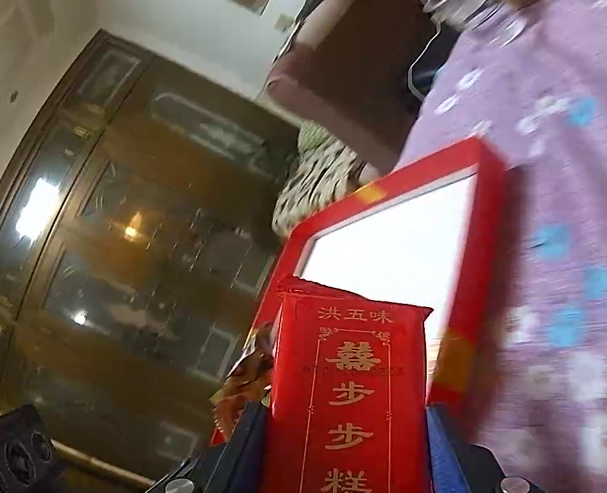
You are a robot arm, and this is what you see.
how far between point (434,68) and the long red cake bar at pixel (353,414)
I'd say 120.8 centimetres.
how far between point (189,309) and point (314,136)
I'd say 156.2 centimetres.
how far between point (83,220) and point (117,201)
I'd say 30.2 centimetres.
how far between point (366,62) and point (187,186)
I'd say 206.3 centimetres.
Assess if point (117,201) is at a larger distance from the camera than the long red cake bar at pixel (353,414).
yes
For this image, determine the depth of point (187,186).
Somewhere near 296.7 centimetres.
